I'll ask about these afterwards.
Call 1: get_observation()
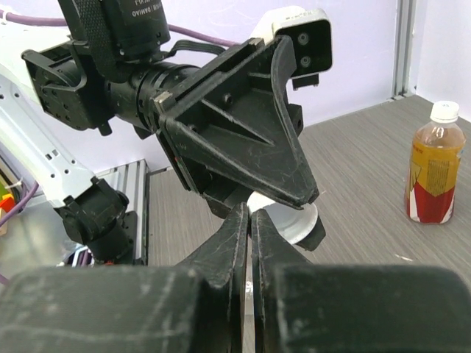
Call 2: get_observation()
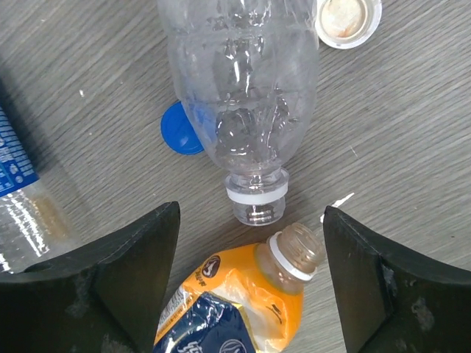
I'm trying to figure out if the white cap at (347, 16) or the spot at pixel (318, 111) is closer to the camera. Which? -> The white cap at (347, 16)
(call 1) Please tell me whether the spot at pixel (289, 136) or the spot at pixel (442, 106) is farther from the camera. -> The spot at pixel (442, 106)
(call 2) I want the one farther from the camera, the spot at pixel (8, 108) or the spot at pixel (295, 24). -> The spot at pixel (8, 108)
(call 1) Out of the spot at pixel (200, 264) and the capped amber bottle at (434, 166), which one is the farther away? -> The capped amber bottle at (434, 166)
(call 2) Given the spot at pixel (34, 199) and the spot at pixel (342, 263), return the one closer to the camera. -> The spot at pixel (342, 263)
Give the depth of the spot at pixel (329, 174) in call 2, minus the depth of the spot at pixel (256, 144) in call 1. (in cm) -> 2.9cm
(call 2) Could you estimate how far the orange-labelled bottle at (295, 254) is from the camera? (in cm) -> Roughly 16.2cm
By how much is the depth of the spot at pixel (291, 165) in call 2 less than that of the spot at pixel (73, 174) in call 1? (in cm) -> 28.6cm
